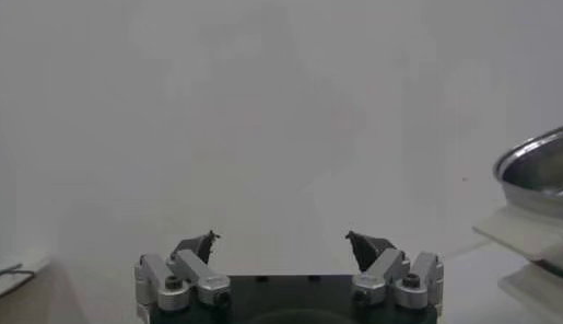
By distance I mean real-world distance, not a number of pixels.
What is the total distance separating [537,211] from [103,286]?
0.65 metres

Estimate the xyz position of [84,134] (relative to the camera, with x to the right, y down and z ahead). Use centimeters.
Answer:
(-33.3, -4.7, 58.9)

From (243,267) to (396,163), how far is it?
33.2cm

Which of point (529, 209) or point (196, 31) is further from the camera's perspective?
point (196, 31)

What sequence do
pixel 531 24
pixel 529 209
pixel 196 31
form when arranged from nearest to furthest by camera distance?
pixel 529 209
pixel 196 31
pixel 531 24

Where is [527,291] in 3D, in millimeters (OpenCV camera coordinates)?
(206, 108, 312)

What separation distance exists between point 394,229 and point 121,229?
1.601 feet

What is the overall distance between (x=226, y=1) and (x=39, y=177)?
0.43 metres

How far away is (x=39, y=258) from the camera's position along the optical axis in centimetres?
60.7

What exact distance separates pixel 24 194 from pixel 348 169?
1.851 ft

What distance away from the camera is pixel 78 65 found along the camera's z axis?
1.877ft

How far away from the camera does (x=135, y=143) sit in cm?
59.9

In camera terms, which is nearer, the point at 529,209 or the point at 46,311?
the point at 529,209

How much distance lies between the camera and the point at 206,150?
613 mm

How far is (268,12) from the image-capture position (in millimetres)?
592

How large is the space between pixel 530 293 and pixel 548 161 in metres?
0.17

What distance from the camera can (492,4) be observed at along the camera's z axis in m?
0.63

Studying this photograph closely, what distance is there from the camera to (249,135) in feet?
2.02

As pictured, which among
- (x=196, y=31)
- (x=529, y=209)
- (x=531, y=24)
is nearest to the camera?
(x=529, y=209)

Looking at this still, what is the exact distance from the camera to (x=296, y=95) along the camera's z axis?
24.27 inches

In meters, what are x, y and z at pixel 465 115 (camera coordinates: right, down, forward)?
(0.326, -0.083, 0.653)

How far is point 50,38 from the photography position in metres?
0.56

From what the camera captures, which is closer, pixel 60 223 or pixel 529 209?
pixel 529 209
